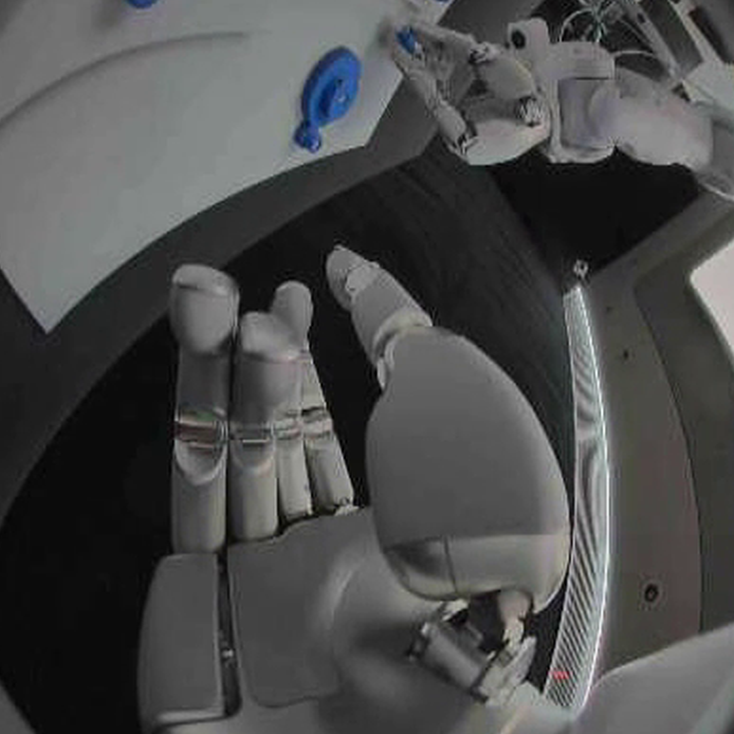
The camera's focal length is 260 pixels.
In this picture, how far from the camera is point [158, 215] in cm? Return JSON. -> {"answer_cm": 11.9}
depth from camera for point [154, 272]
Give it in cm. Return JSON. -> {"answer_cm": 15.6}
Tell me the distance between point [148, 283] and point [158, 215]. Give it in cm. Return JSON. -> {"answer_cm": 6.1}
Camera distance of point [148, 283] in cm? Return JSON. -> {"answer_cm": 15.6}
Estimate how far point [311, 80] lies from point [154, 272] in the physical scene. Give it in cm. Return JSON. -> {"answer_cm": 17.3}
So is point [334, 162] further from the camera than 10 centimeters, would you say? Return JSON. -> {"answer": true}
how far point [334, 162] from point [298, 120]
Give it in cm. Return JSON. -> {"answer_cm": 14.0}
